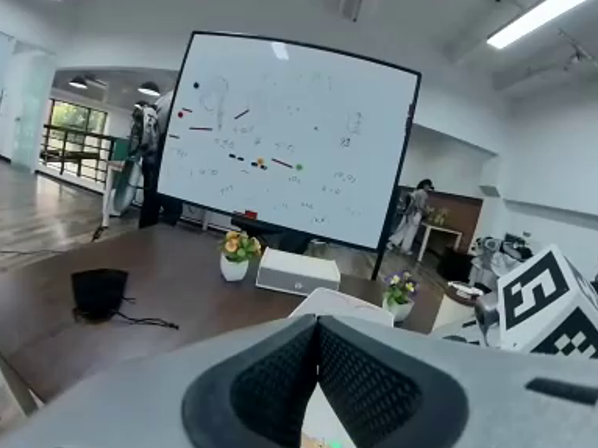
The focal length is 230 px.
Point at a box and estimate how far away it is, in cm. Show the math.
Position in the image: (292, 273)
Opposite edges: (260, 267), (340, 282)
Span in the image = sqrt((340 - 260)^2 + (282 - 267)^2) = 81 px
Real span ≈ 23.5 cm
Distance = focal length * real span / span in the image = 230 * 23.5 / 81 = 66.7 cm
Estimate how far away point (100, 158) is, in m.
3.456
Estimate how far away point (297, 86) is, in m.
1.016
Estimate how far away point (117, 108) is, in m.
3.644
